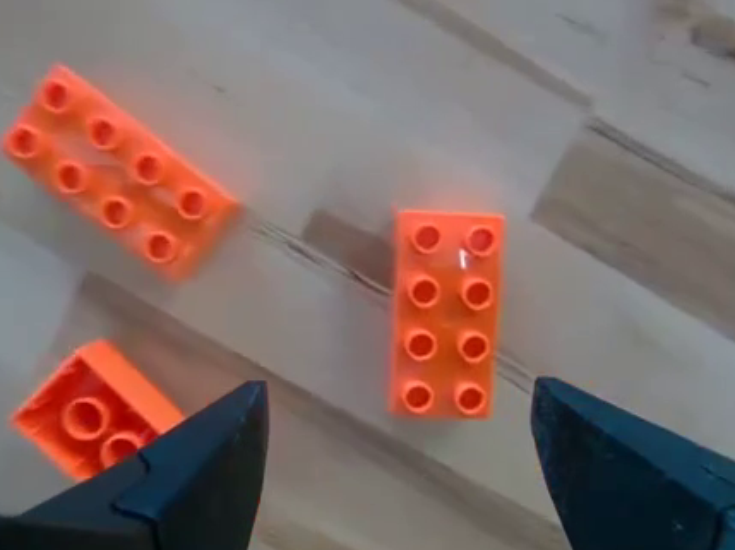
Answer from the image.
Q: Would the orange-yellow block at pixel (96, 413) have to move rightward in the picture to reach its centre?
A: yes
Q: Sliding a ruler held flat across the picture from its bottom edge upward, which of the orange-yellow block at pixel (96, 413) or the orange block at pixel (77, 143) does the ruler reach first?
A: the orange-yellow block
